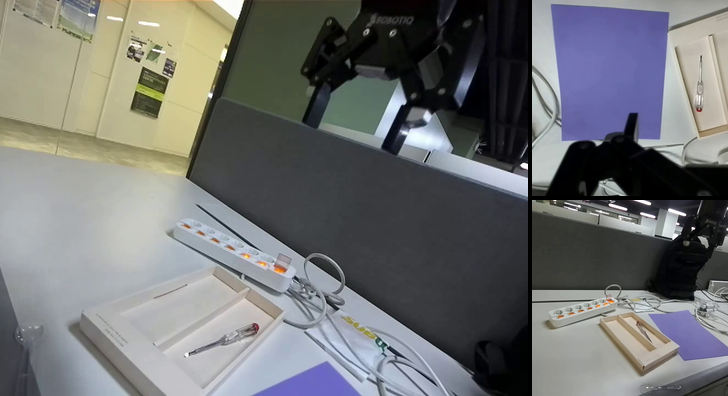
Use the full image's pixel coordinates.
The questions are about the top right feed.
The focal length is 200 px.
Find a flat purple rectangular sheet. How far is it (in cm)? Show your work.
Position in the image: (611, 71)
Edges: (558, 72), (664, 72)
Size in the image = 664 - 558 = 106 px
Real size ≈ 25.9 cm
Distance from the camera = focal length × real size / size in the image = 200 × 25.9 / 106 = 48.9 cm
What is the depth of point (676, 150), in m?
0.566
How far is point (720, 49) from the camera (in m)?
0.471
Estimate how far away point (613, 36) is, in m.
0.459
